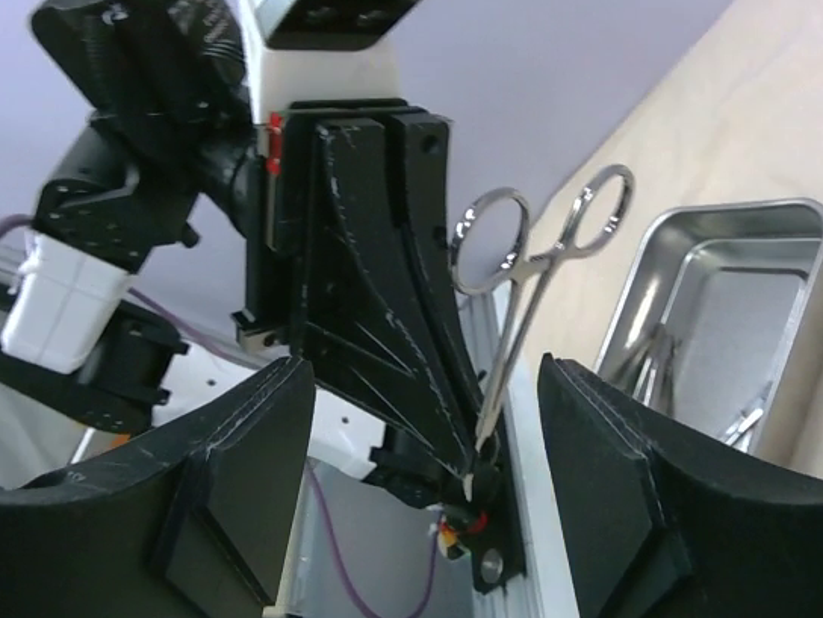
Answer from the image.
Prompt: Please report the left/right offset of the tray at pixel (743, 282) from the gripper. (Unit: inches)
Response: 9.6 inches to the right

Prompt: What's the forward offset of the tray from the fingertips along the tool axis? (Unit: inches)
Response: 8.2 inches

